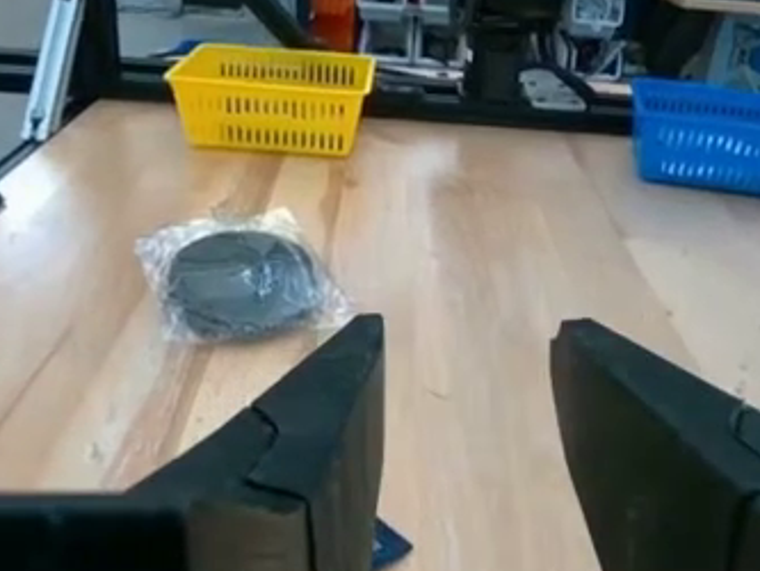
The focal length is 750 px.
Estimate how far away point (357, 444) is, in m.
0.077
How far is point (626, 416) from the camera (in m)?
0.080
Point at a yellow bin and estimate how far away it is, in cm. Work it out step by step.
Position in the image: (265, 99)
Edge pixels: (175, 92), (362, 106)
Apparent span = √((362 - 175)² + (106 - 92)²) = 188 px
Actual span ≈ 14.0 cm
Distance from the camera = focal length × actual span / apparent span = 750 × 14.0 / 188 = 55.9 cm
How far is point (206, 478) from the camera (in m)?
0.061
